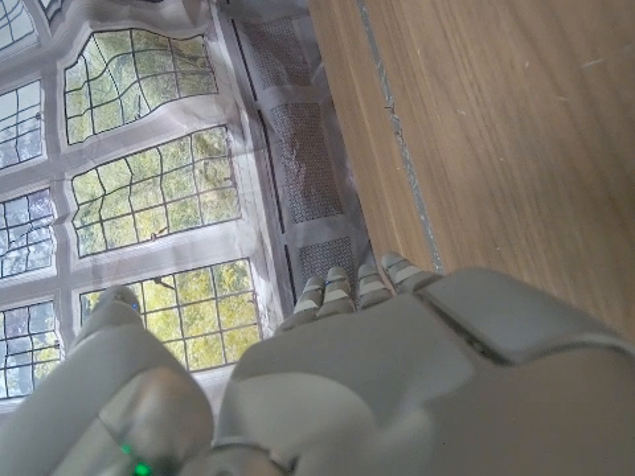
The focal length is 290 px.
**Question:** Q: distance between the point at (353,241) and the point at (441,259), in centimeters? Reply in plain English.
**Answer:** distance from the point at (353,241) to the point at (441,259) is roughly 27 centimeters

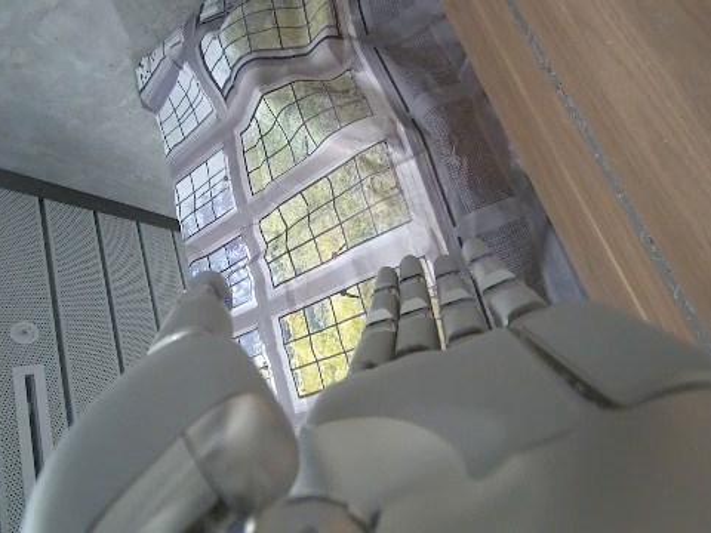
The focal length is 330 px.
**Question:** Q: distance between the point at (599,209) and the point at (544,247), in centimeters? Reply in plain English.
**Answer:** distance from the point at (599,209) to the point at (544,247) is roughly 20 centimeters

